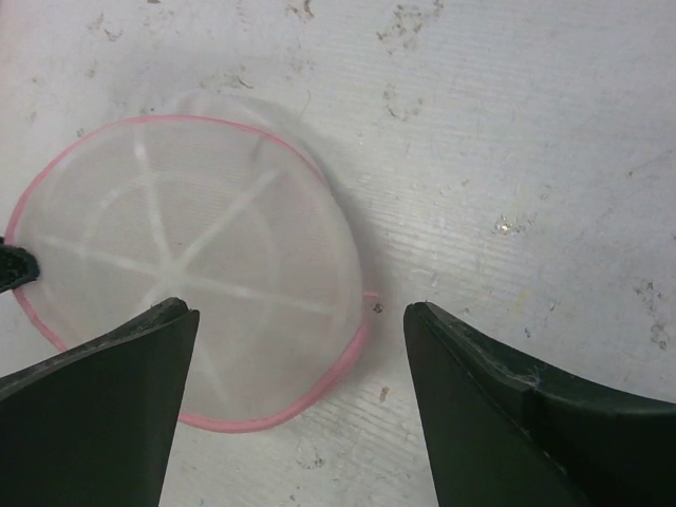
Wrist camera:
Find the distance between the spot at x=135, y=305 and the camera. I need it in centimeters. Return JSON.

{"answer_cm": 20.8}

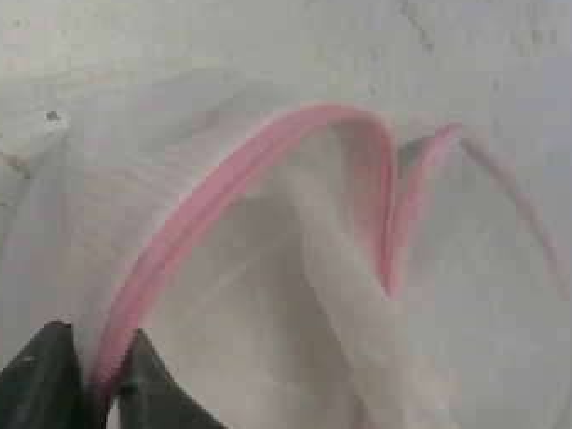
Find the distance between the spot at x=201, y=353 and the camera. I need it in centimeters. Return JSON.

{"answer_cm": 24.8}

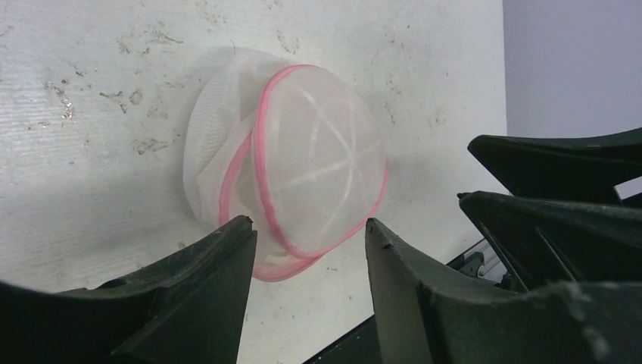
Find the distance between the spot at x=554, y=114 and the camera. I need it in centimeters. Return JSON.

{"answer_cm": 60.8}

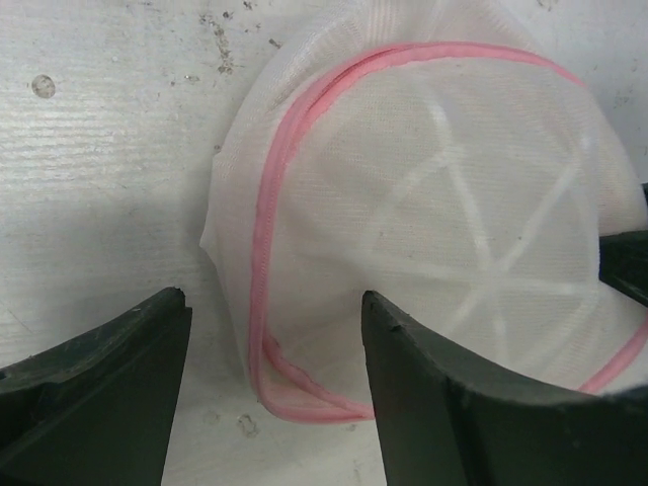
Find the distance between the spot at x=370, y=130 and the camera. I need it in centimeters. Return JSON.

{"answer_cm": 14.1}

